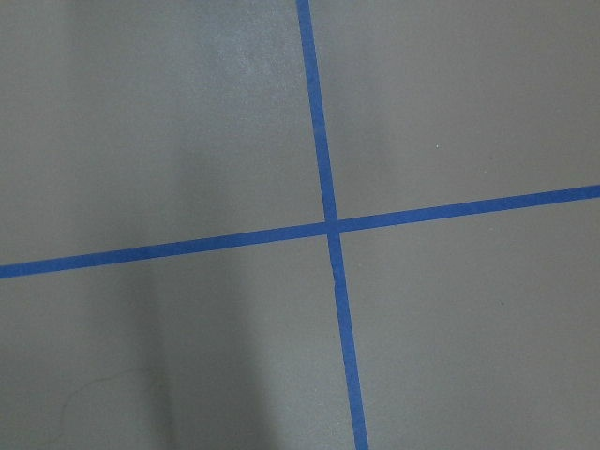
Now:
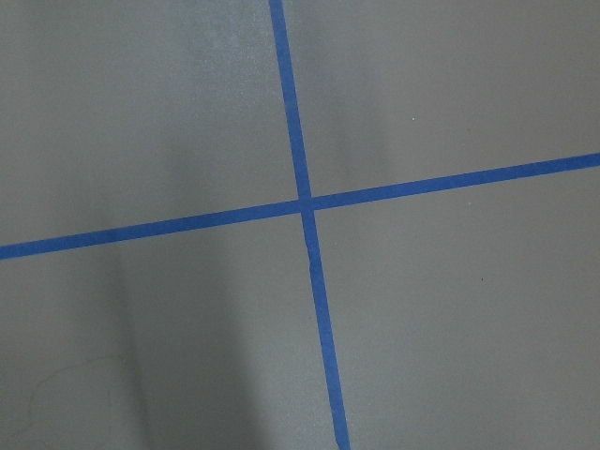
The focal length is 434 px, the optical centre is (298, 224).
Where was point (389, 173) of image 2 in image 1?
[413, 198]
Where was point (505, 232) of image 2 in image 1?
[525, 257]
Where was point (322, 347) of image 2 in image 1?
[345, 365]
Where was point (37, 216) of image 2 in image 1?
[73, 232]
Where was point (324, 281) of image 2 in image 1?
[348, 301]
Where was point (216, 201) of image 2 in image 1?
[245, 221]
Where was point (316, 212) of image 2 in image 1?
[342, 234]
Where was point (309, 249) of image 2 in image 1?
[334, 270]
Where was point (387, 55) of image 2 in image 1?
[413, 85]
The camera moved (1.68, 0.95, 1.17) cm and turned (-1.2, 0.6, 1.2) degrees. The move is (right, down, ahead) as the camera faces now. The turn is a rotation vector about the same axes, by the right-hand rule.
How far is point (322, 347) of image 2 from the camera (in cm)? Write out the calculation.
Same point in image 1: (345, 365)
Lens distortion: small
With the camera's turn undone = (345, 365) rotated by (1.2, -0.6, -1.2) degrees = (343, 354)
Shift in x = 343 - 322 = 21 px
Pixels from centre = 343 - 298 = 45 px
Depth = (focal length * move right - pixels from centre * move ahead) / shift = (434 * 1.68 - 45 * 1.17) / 21 = (729.12 - 52.65) / 21 = 676.47 / 21 = 32.2 cm
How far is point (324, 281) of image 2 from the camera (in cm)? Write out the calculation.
Same point in image 1: (348, 301)
Lens distortion: small
With the camera's turn undone = (348, 301) rotated by (1.2, -0.6, -1.2) degrees = (345, 291)
Shift in x = 345 - 324 = 21 px
Pixels from centre = 345 - 298 = 47 px
Depth = (focal length * move right - pixels from centre * move ahead) / shift = (434 * 1.68 - 47 * 1.17) / 21 = (729.12 - 54.99) / 21 = 674.13 / 21 = 32.1 cm
